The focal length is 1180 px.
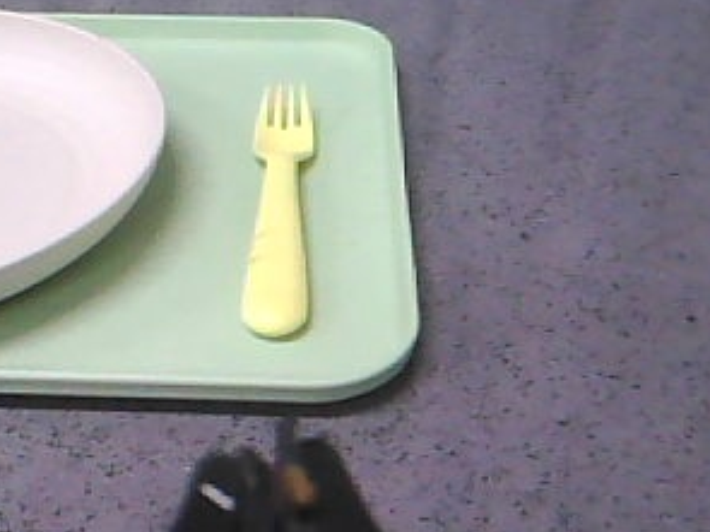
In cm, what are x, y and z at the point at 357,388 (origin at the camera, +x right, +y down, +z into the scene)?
(0.1, 3.7, 35.8)

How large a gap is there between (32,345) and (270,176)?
0.400ft

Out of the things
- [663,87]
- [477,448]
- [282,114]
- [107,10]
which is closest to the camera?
[477,448]

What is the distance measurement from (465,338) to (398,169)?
0.090 m

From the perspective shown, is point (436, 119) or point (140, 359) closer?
point (140, 359)

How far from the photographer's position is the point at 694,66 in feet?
1.859

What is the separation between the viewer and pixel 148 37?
0.569 m

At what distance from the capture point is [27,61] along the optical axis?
1.689 ft

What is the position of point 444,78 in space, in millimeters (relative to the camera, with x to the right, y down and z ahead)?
(41, -87, 551)

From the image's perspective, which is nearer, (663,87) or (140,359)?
(140,359)

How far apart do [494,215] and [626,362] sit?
9.0cm

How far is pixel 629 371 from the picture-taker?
15.17 inches

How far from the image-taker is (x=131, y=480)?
33.7 centimetres

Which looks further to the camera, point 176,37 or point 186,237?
point 176,37

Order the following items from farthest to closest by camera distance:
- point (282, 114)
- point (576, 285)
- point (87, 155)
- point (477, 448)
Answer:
point (282, 114) > point (87, 155) > point (576, 285) > point (477, 448)

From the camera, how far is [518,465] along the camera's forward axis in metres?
0.349

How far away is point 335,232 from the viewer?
0.439 meters

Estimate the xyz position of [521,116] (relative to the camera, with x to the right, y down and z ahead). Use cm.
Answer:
(7.2, -6.5, 52.2)

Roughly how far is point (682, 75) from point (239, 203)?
0.751 feet

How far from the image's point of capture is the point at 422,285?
41.9cm

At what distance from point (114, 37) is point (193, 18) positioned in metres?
0.041

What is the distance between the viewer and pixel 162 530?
32.3cm

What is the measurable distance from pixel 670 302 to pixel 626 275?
0.062 ft
